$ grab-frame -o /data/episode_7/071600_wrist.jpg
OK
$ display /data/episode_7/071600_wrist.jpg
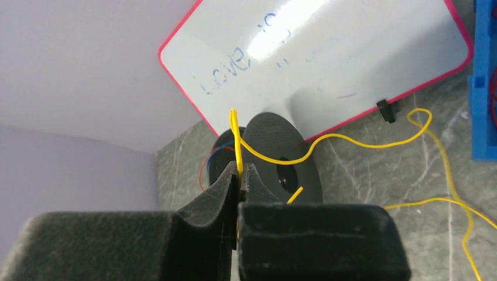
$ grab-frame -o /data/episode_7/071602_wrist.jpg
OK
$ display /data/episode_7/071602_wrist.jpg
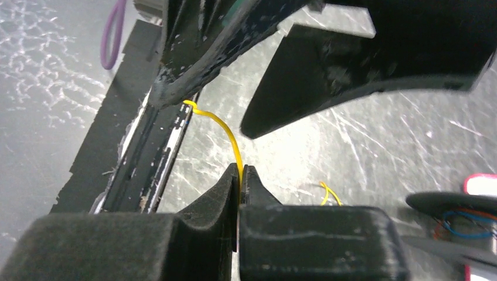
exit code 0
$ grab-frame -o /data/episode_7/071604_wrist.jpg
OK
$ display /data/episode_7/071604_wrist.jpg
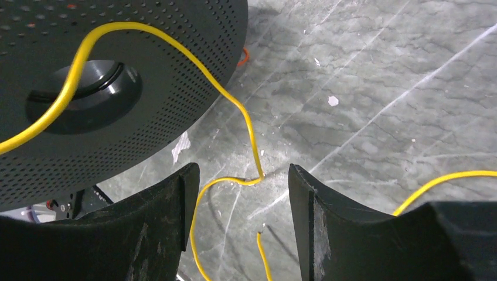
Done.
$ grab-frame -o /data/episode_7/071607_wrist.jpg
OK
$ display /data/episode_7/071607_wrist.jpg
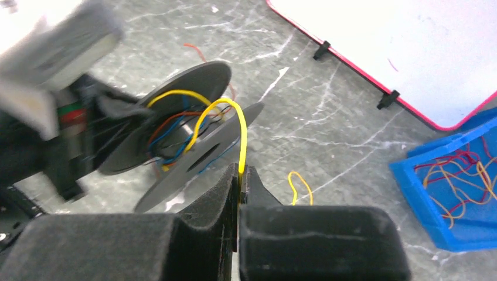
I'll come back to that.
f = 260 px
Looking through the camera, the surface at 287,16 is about 476 mm away.
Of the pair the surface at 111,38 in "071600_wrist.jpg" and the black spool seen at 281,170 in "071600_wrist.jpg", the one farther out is the surface at 111,38 in "071600_wrist.jpg".
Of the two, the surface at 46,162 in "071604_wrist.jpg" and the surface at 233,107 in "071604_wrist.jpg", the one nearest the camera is the surface at 46,162 in "071604_wrist.jpg".
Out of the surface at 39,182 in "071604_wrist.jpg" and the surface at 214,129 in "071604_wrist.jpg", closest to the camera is the surface at 39,182 in "071604_wrist.jpg".
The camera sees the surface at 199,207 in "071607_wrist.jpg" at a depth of 83 mm.
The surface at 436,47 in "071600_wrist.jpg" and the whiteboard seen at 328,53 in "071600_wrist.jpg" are 133 mm apart.
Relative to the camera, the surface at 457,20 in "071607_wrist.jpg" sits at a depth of 390 mm.
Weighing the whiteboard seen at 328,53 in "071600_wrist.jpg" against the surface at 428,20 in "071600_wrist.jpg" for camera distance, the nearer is the surface at 428,20 in "071600_wrist.jpg".
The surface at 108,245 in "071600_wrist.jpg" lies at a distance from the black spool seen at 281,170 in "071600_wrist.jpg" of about 344 mm.
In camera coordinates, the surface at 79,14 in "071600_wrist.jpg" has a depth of 397 mm.
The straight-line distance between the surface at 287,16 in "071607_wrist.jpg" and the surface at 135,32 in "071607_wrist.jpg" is 281 mm.
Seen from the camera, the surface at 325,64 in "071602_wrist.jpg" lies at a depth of 139 mm.
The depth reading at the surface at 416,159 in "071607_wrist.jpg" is 383 mm.
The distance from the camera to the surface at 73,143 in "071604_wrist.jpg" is 138 mm.
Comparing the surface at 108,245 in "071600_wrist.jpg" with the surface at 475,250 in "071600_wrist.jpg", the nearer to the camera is the surface at 108,245 in "071600_wrist.jpg".
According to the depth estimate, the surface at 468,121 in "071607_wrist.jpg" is 437 mm from the camera.
